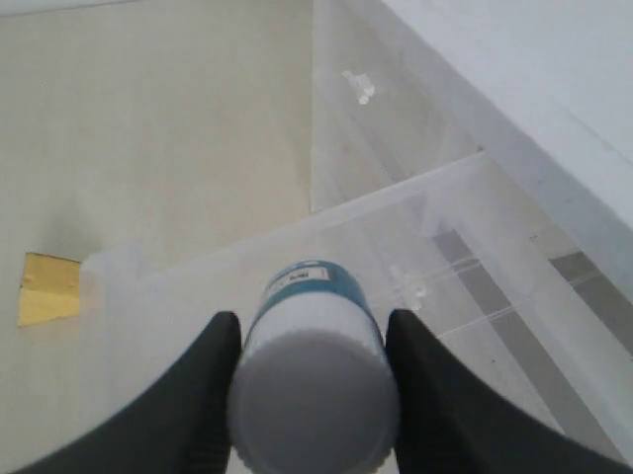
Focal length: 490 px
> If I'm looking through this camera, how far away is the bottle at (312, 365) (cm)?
approx. 9.1 cm
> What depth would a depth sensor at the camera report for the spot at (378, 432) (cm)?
approx. 9.2 cm
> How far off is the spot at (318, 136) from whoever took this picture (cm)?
approx. 39.1 cm
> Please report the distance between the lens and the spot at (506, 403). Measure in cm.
approx. 7.9 cm
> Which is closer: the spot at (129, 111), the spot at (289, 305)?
the spot at (289, 305)
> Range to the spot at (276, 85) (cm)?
approx. 64.1 cm
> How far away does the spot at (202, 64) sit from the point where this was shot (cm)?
approx. 67.9 cm
